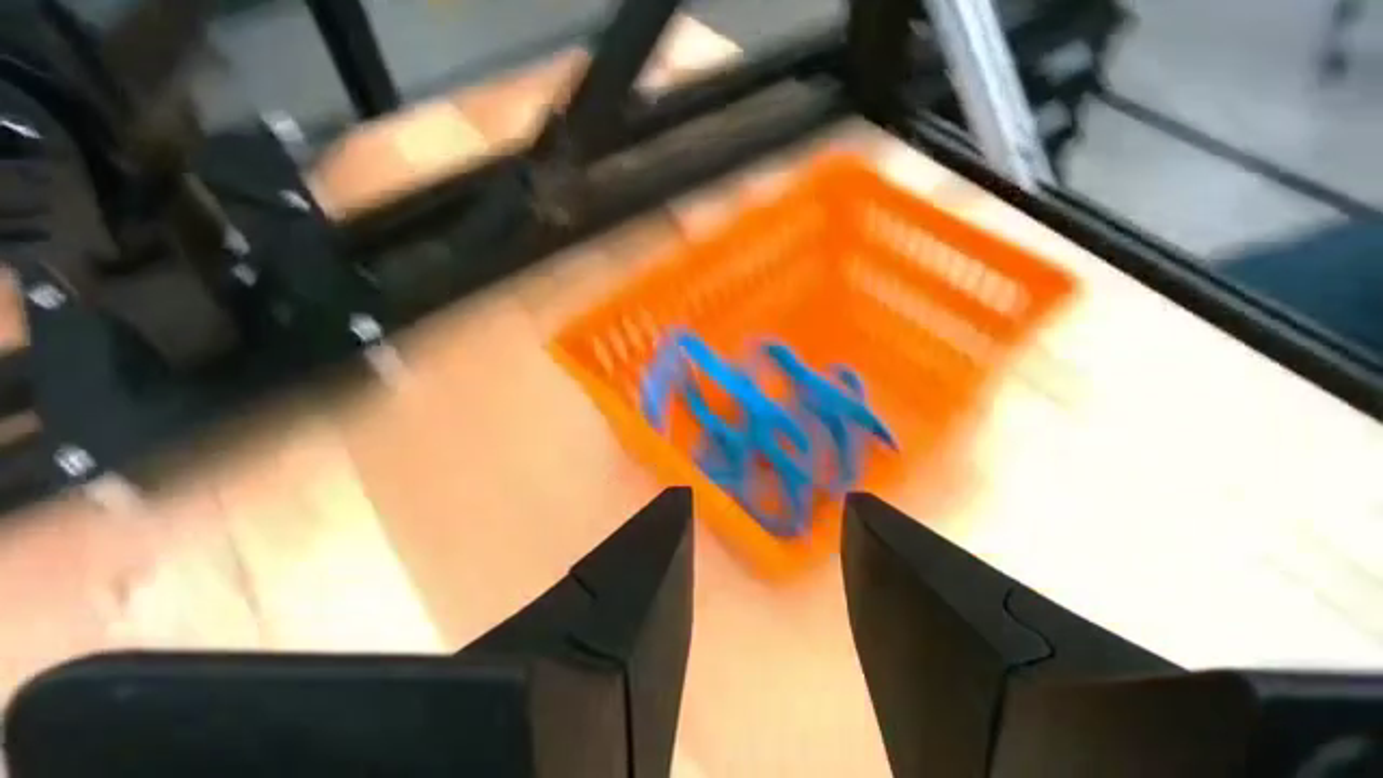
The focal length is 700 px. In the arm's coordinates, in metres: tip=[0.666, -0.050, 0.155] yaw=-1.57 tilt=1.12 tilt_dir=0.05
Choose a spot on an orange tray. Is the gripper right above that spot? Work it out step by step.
Orange tray: pixel (833, 292)
Where the gripper would land: (779, 740)
Error right in the image ≈ 0.036 m
Error up in the image ≈ 0.171 m
Image right, in the arm's axes = (cos(yaw), sin(yaw)) = (cos(-1.57), sin(-1.57)) = (0.001, -1.000)
Image up, in the arm's axes = (-sin(yaw), cos(yaw)) = (1.000, 0.001)
Move = error right * image right + error up * image up = 0.036 * (0.001, -1.000) + 0.171 * (1.000, 0.001) = (0.171, -0.036) m
Goal = tip + move = (0.666, -0.050) + (0.171, -0.036) = (0.837, -0.086) m
Distance to move = sqrt(0.171^2 + (-0.036)^2) = 0.175 m
Lined up (within 0.02 m)? 0.175 >= 0.02, so no
